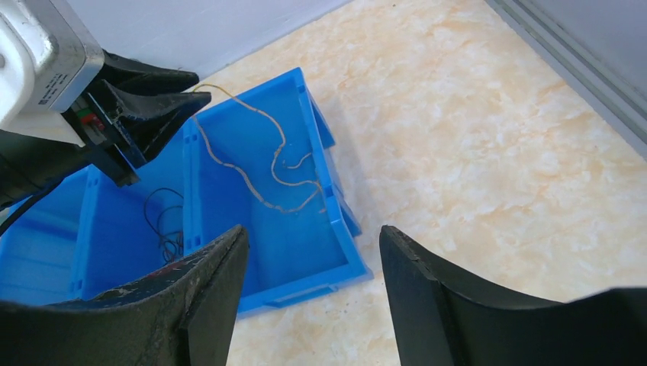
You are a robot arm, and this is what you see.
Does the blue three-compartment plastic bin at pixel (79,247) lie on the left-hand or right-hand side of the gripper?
left
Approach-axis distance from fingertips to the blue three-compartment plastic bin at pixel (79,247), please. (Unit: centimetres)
approx. 11.0 cm
